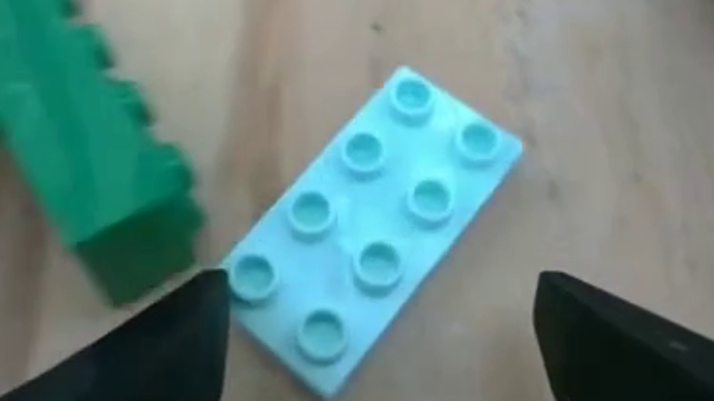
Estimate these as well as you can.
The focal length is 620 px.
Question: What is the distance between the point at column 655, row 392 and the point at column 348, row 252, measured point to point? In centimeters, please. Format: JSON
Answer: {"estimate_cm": 5.6}

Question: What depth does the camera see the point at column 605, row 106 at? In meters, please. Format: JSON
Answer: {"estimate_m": 0.138}

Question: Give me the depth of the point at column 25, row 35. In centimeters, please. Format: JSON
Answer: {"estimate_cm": 9.9}

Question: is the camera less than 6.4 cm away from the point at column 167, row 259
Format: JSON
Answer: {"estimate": false}

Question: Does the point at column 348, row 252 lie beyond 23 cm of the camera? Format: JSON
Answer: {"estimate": false}

